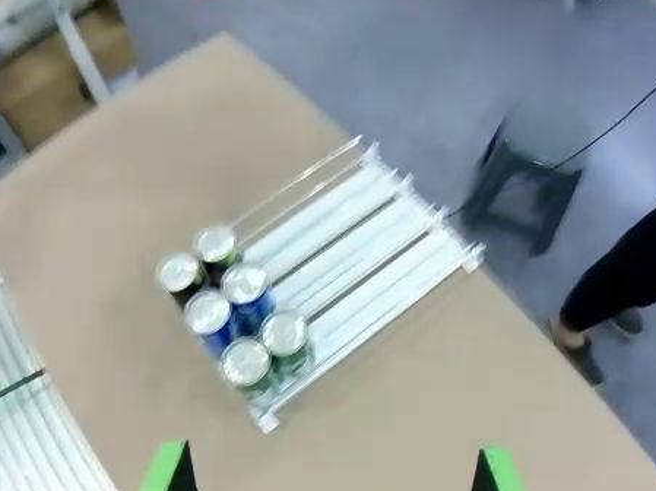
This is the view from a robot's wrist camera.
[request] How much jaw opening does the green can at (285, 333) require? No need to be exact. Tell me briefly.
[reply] roughly 2in
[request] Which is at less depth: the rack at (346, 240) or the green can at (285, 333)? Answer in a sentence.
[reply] That would be the green can.
